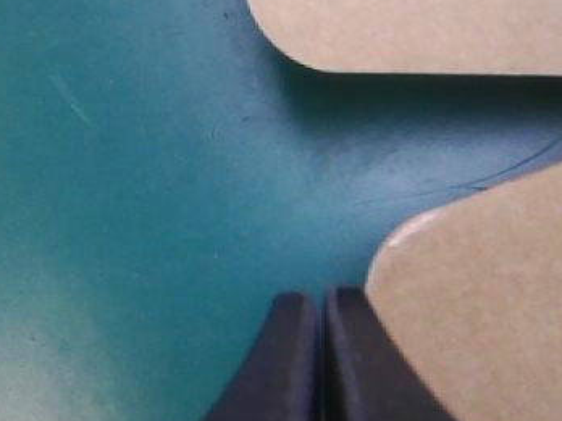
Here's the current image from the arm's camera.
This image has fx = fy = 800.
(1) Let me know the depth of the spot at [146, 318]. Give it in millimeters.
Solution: Roughly 195mm.
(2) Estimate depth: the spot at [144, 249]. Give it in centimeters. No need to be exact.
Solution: Roughly 20cm.
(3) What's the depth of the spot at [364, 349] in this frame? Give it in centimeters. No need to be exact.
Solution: Roughly 10cm.
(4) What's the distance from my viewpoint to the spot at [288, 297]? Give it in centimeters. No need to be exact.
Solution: Roughly 12cm.
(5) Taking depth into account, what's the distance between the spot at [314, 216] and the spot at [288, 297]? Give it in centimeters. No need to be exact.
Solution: Roughly 8cm.
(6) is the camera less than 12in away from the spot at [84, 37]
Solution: Yep.
